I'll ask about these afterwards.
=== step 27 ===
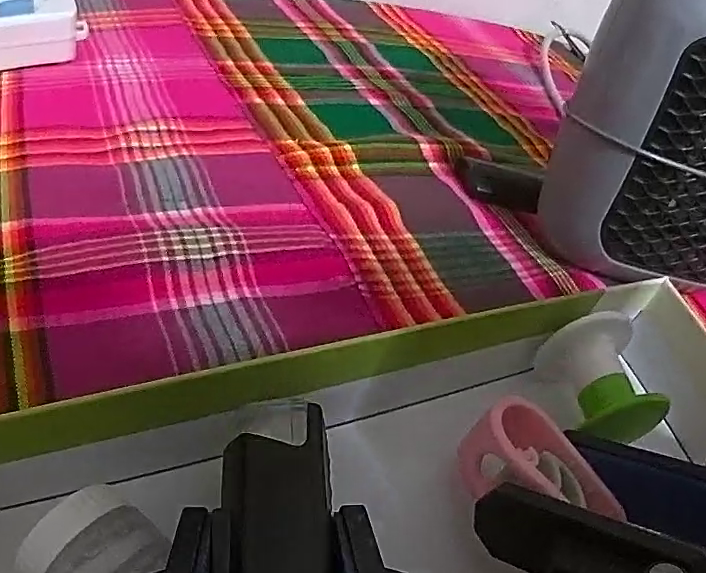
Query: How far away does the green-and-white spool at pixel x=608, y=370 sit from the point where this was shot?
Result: 16.3 centimetres
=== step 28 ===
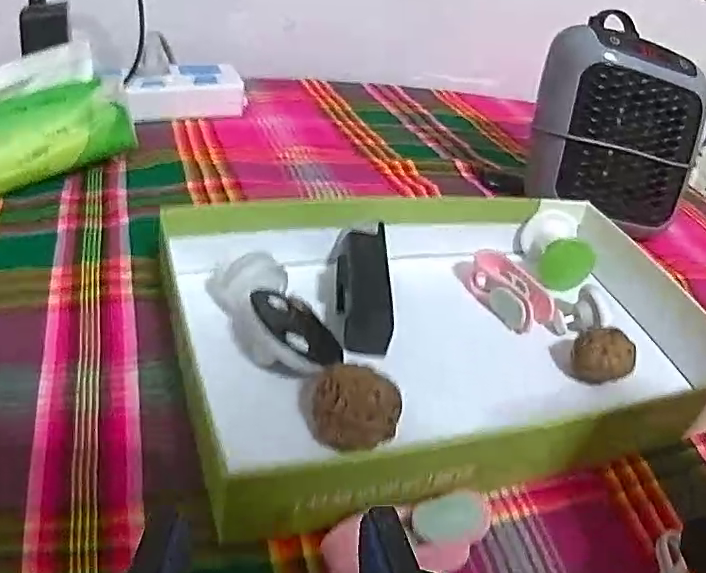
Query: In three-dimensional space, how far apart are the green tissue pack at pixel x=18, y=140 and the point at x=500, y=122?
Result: 43.1 centimetres
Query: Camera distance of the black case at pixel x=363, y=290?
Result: 24.7 centimetres
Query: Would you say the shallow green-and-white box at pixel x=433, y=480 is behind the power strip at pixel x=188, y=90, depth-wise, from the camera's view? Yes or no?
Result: no
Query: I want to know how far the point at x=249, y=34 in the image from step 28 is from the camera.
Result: 57.3 centimetres
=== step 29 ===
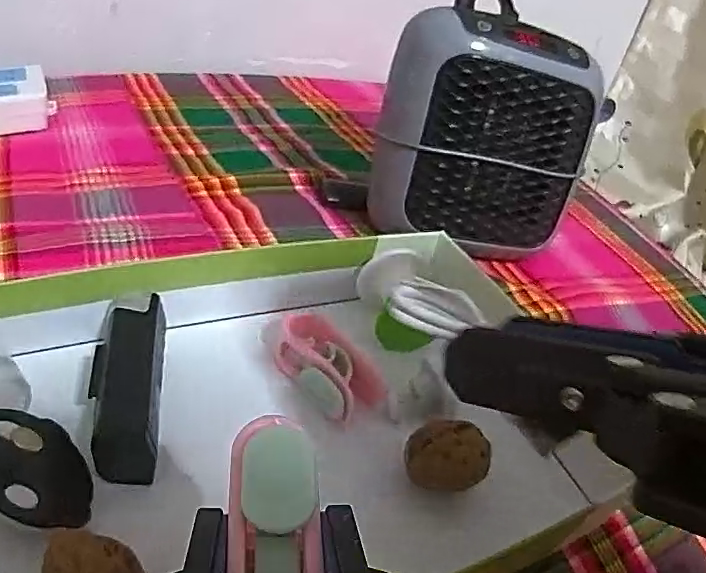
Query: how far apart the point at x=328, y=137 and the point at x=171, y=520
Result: 33.6 centimetres
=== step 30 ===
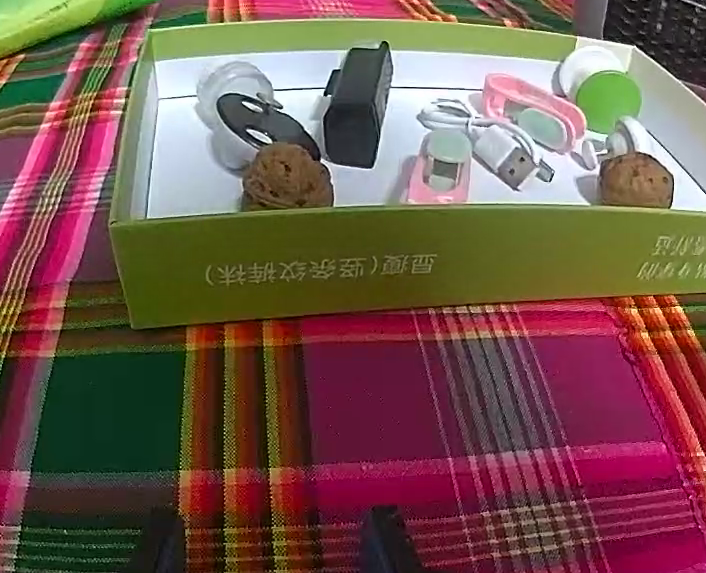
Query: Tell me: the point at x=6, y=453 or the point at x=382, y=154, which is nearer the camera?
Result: the point at x=6, y=453
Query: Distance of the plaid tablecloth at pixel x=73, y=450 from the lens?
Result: 13.1 centimetres
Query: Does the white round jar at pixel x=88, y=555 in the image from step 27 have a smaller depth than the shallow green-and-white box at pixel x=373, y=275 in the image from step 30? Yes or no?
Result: yes
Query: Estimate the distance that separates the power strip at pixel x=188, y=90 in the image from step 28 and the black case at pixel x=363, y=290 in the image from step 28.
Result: 27.7 centimetres
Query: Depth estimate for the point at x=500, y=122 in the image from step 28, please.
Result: 57.7 centimetres
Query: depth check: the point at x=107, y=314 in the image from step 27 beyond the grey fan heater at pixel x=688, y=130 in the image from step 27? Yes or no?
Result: no
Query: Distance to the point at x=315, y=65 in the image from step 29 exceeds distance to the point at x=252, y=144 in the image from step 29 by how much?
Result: 17.4 centimetres
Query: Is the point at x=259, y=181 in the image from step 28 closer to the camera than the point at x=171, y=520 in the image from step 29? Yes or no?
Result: no
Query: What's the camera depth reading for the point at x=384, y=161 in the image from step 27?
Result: 25.9 centimetres
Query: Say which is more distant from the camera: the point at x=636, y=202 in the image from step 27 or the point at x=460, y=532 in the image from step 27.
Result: the point at x=636, y=202 in the image from step 27
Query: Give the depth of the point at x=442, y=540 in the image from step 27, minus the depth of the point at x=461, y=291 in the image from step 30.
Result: -3.1 centimetres
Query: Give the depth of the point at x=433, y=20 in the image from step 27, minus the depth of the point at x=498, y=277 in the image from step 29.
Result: 10.3 centimetres
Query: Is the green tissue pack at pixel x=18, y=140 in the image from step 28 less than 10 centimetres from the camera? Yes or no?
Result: no
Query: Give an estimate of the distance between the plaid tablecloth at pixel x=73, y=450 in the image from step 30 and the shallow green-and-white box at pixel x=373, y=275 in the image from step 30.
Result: 8.7 centimetres
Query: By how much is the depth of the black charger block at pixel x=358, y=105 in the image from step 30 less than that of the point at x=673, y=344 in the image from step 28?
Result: 7.6 centimetres
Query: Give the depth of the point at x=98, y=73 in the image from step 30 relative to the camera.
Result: 28.3 centimetres
